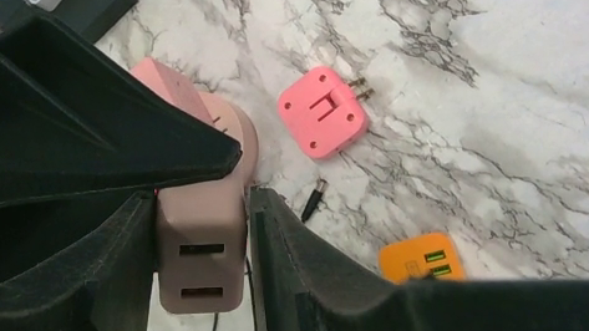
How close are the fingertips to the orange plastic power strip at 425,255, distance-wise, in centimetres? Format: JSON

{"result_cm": 22.8}

